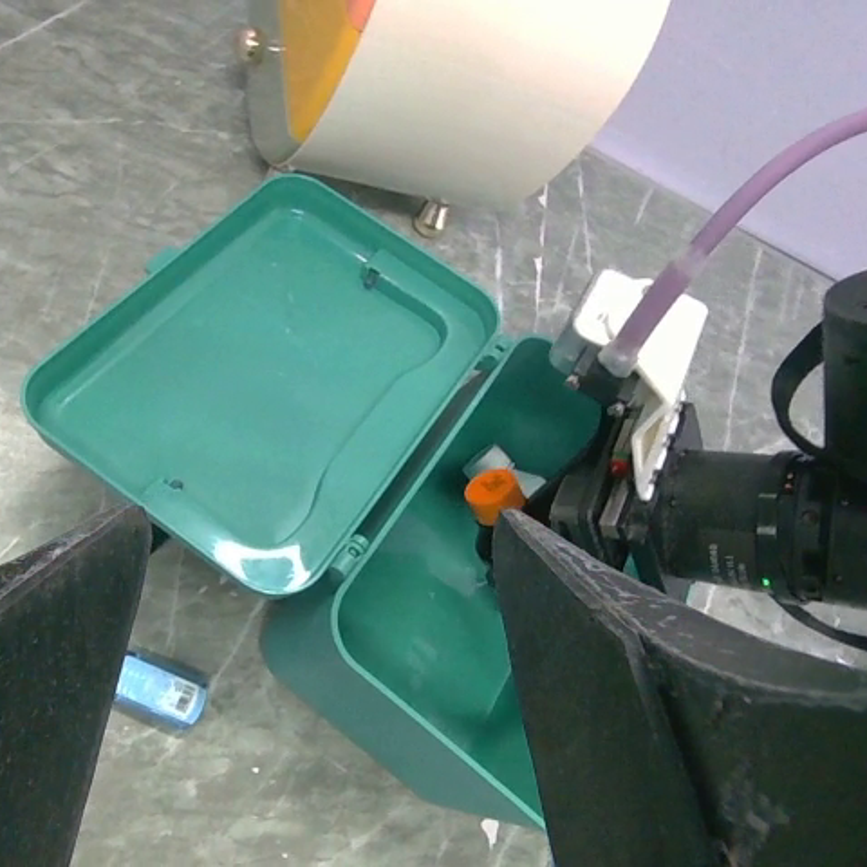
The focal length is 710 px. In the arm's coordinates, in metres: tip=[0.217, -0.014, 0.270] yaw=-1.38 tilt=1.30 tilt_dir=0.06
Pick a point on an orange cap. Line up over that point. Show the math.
Orange cap: at (495, 492)
Spot straight below the gripper: (150, 651)
Gap right in the image ~ 0.154 m
Gap up in the image ~ 0.078 m
Image right, in the arm's axes = (cos(yaw), sin(yaw)) = (cos(-1.38), sin(-1.38)) = (0.190, -0.982)
Image up, in the arm's axes = (-sin(yaw), cos(yaw)) = (0.982, 0.190)
Move = gap right * image right + gap up * image up = 0.154 * (0.190, -0.982) + 0.078 * (0.982, 0.190) = (0.106, -0.136) m
Target = tip + move = (0.217, -0.014) + (0.106, -0.136) = (0.323, -0.150) m
Length of the move = sqrt(0.106**2 + (-0.136)**2) = 0.172 m
Lined up before moving (within 0.02 m)? 0.172 >= 0.02, so no
